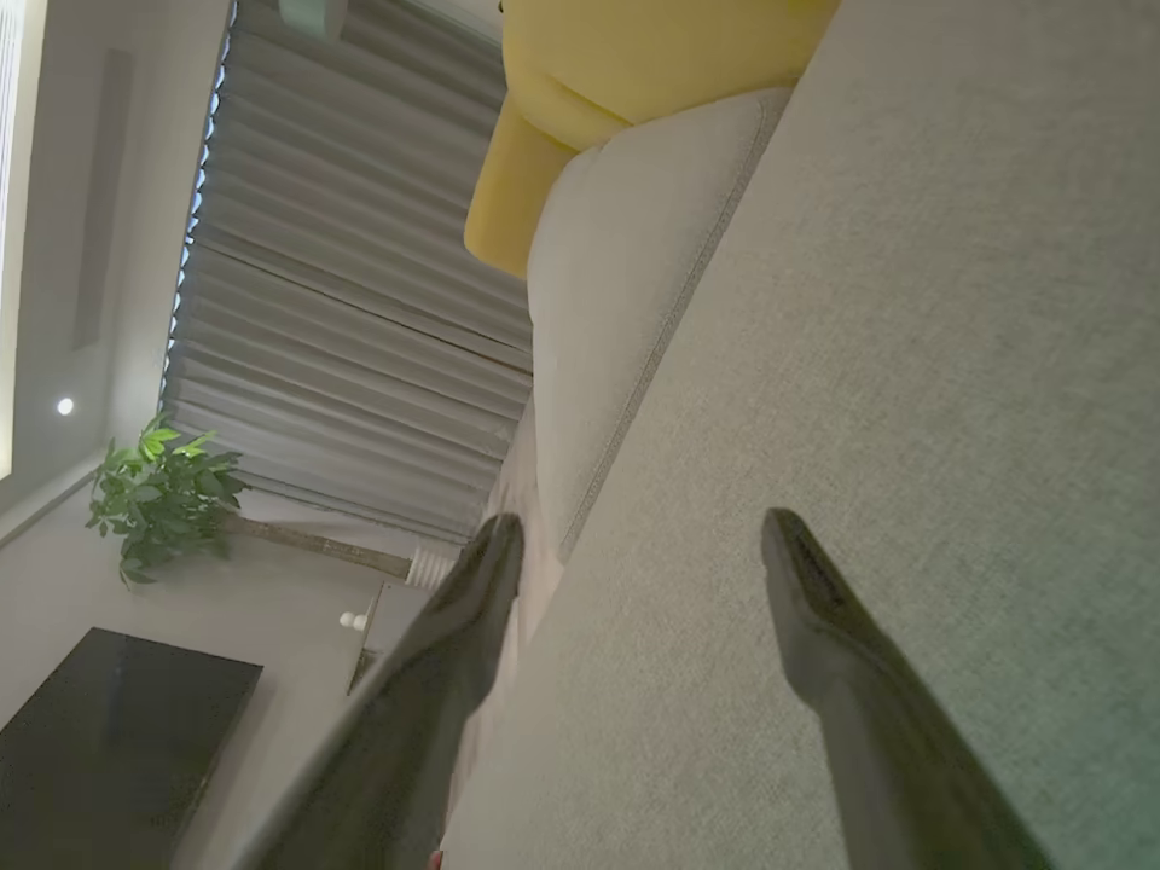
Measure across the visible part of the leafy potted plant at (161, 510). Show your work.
True span ~ 71.9 cm
Endpoints: (141, 583), (180, 445)
Span in the image = sqrt((180 - 141)**2 + (583 - 445)**2) = 143 px
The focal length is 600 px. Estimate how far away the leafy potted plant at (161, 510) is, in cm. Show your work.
Distance = focal length * true span / span in the image = 600 * 71.9 / 143 = 301.7 cm
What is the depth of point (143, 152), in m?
2.961
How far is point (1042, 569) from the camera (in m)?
0.124
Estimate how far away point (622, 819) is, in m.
0.241
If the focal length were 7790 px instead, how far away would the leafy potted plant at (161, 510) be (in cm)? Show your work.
Distance = focal length * true span / span in the image = 7790 * 71.9 / 143 = 3916.8 cm
